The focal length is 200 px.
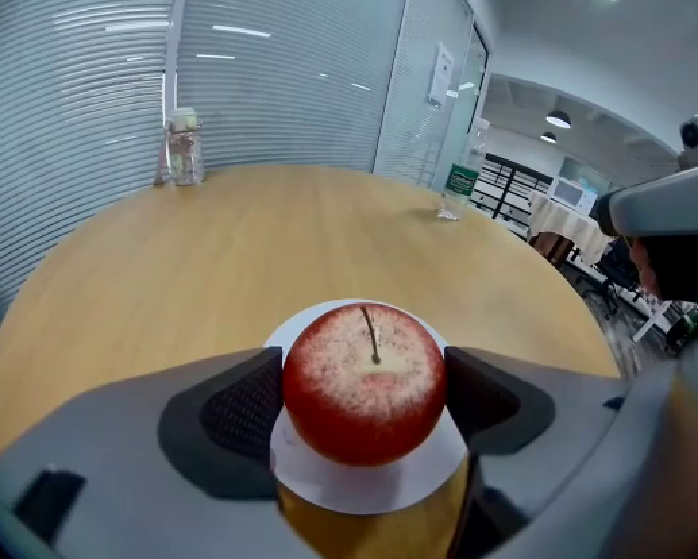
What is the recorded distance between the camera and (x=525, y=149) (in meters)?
2.90

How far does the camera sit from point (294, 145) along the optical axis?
2.398 feet

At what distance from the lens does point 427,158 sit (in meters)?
1.59

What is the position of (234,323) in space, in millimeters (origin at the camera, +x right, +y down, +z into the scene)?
(-96, 38, 160)

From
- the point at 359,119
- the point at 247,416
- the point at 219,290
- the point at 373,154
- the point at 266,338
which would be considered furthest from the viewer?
the point at 373,154

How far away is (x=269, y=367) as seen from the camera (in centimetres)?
9.0

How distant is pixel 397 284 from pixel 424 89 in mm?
1673

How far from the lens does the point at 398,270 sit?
24.0cm

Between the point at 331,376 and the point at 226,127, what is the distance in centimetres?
80.4

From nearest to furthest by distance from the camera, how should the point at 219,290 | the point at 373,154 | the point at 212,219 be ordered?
1. the point at 219,290
2. the point at 212,219
3. the point at 373,154

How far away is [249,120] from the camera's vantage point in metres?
0.55

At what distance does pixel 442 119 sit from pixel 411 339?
7.070ft

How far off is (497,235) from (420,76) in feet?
4.61

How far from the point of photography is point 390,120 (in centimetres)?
102.2

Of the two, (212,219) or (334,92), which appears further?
(334,92)

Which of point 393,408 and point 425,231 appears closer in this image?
point 393,408

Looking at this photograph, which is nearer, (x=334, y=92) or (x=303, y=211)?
(x=303, y=211)

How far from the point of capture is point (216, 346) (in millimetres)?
142

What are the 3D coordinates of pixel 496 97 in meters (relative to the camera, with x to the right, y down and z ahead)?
(2.925, -3.588, 2.507)

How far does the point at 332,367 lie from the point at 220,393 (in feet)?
0.14

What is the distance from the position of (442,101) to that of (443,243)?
6.140ft

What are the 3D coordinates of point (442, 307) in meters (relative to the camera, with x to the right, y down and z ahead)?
(0.097, 0.031, 0.201)

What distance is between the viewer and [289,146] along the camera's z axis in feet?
2.36
